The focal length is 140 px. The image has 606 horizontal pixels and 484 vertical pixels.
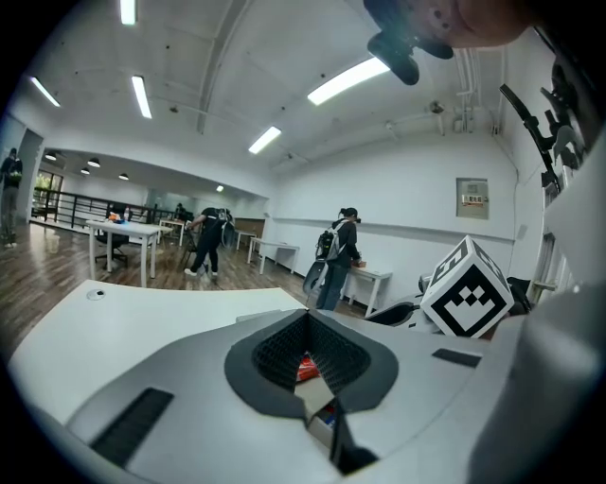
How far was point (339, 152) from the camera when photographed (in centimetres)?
280.0

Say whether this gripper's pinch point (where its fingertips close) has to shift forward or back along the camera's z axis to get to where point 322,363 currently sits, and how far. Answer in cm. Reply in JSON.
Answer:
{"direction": "back", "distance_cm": 2.8}

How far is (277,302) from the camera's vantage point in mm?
520

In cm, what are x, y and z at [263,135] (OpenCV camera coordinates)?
(-78.5, -197.1, 228.1)

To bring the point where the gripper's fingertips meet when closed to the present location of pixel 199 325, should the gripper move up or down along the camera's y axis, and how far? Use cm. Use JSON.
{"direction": "down", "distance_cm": 15.8}

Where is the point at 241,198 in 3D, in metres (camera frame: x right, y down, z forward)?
(-2.624, -1.753, 5.500)

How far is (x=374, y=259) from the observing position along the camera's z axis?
2.19 metres

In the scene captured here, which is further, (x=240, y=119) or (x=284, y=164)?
(x=284, y=164)

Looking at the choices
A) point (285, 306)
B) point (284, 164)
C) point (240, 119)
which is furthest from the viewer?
point (284, 164)

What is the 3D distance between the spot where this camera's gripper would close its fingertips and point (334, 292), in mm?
1697

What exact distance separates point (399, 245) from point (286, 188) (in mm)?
3394

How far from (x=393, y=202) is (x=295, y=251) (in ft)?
7.89

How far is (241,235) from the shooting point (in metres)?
5.90

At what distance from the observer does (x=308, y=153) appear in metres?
3.12

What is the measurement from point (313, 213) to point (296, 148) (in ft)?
5.68

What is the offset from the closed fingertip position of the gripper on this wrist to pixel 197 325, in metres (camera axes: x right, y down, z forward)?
(-0.275, 0.158, 0.163)

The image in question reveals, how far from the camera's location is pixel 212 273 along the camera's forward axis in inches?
91.81

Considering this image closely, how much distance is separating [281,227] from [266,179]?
5.487 feet

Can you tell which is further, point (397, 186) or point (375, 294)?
point (397, 186)

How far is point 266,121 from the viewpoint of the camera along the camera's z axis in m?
2.47

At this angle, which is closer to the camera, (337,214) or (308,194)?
(337,214)

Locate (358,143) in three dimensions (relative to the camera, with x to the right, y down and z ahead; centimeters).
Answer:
(102.8, -190.4, 239.2)

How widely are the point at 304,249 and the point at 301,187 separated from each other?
1.61 metres

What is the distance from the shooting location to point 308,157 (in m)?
3.28

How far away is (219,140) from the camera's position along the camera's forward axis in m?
3.15

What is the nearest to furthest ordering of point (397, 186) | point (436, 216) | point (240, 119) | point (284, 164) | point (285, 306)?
point (285, 306), point (436, 216), point (397, 186), point (240, 119), point (284, 164)

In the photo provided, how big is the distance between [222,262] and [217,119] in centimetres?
341.9
